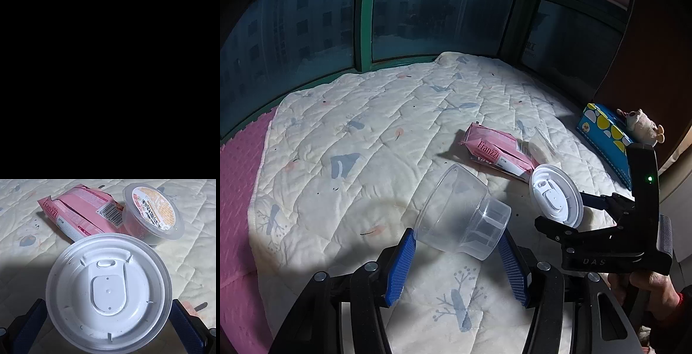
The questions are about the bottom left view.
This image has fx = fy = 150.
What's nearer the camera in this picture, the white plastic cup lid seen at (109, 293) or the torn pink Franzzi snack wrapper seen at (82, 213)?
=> white plastic cup lid
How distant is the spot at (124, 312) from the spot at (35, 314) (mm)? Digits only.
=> 66
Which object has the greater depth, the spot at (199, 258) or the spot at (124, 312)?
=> spot at (199, 258)
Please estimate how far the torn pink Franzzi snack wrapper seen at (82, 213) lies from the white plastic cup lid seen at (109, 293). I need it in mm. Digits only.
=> 89
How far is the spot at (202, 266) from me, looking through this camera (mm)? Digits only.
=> 132
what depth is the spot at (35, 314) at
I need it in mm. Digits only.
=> 91
